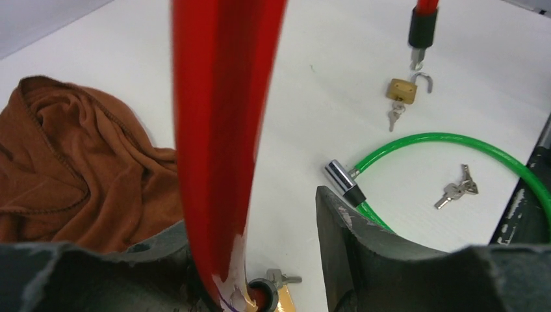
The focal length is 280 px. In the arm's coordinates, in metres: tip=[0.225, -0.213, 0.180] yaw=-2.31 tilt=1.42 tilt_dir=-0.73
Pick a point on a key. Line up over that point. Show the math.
Key: at (454, 191)
Spot straight below the gripper: (281, 258)
Error right in the image ≈ 0.205 m
Error up in the image ≈ 0.073 m
Image right, in the arm's axes = (cos(yaw), sin(yaw)) = (cos(-2.31), sin(-2.31)) = (-0.674, -0.739)
Image up, in the arm's axes = (-sin(yaw), cos(yaw)) = (0.739, -0.674)
Move = error right × image right + error up × image up = 0.205 × (-0.674, -0.739) + 0.073 × (0.739, -0.674) = (-0.084, -0.201) m
New position = tip + move = (0.225, -0.213) + (-0.084, -0.201) = (0.141, -0.414) m
Distance to move = √((-0.084)² + (-0.201)²) = 0.218 m
Already lined up (within 0.02 m)? 0.218 ≥ 0.02, so no
